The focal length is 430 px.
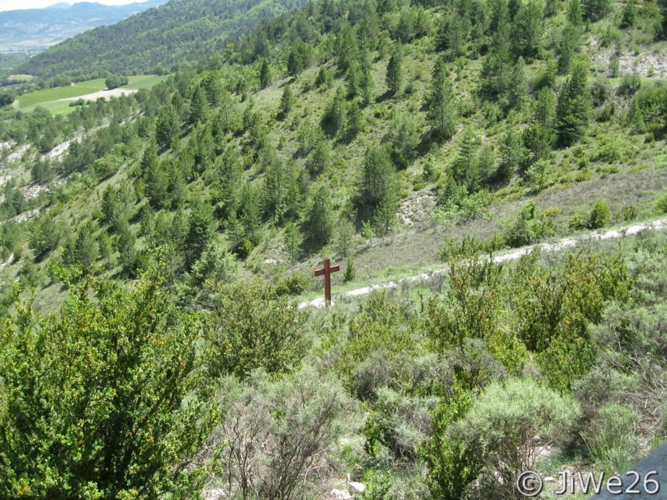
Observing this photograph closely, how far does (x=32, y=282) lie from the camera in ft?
141

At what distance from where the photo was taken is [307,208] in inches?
1542

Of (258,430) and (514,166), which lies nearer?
(258,430)

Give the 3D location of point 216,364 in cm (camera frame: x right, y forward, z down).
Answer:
(-205, 760, 202)

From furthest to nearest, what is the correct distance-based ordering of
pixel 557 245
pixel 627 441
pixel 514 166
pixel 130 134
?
1. pixel 130 134
2. pixel 514 166
3. pixel 557 245
4. pixel 627 441

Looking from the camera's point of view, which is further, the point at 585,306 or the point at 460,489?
the point at 585,306

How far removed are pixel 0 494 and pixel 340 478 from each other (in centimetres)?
326

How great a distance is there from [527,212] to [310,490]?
1843cm

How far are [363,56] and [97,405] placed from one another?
55.1 m

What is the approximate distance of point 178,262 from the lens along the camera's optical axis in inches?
1240

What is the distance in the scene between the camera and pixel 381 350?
686cm

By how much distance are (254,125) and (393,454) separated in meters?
47.9

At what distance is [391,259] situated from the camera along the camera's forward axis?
69.4ft

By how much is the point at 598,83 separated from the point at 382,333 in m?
39.6

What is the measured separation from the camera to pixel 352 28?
60.4m

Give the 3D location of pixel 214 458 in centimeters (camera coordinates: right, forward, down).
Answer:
(-105, 381, 183)

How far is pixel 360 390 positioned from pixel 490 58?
143 ft

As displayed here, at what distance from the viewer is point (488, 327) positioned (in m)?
7.21

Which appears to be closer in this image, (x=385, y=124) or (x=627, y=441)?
(x=627, y=441)

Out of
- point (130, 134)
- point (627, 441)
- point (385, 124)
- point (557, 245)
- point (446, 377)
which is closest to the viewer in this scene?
point (627, 441)

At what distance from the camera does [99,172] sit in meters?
67.8

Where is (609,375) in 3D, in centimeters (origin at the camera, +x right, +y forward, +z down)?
(309, 485, 141)

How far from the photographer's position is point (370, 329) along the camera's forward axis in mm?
8281
